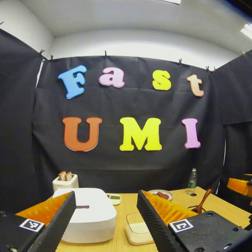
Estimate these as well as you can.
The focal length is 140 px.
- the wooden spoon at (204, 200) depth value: 39.5 centimetres
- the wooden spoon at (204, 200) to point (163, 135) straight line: 66.9 centimetres
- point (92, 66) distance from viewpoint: 102.3 centimetres
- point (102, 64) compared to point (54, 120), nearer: point (54, 120)
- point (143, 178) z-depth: 93.8 centimetres
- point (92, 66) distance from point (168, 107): 75.3 centimetres
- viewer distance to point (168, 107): 104.6 centimetres
